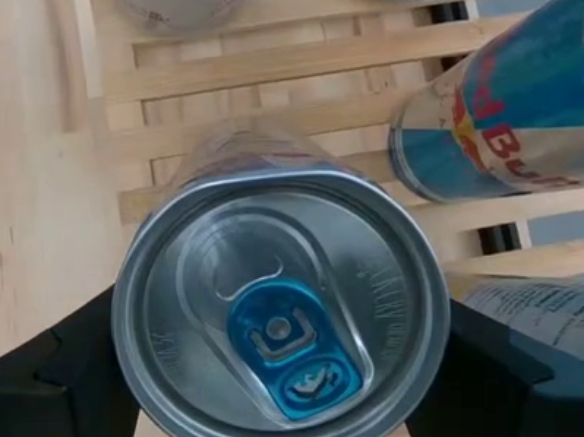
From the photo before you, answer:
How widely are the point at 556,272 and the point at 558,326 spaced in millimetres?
110

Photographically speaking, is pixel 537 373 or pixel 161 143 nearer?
pixel 537 373

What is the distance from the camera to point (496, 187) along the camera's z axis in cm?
16.8

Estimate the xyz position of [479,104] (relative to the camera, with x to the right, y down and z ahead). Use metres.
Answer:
(0.055, -0.034, 0.148)

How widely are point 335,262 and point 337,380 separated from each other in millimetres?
19

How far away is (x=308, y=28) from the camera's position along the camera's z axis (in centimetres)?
21.9

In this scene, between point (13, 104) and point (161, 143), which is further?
point (13, 104)

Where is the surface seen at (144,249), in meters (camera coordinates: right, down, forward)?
(-0.023, 0.005, 0.070)

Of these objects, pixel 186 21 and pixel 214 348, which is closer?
pixel 214 348

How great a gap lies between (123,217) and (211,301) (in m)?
0.136

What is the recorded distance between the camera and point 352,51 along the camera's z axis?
0.723ft

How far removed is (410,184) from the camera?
21.3 centimetres

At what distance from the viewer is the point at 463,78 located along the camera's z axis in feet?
0.527

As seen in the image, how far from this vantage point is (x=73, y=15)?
359mm

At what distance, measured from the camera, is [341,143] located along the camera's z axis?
0.711 feet

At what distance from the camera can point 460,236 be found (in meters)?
0.226

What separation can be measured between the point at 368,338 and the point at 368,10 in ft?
0.610
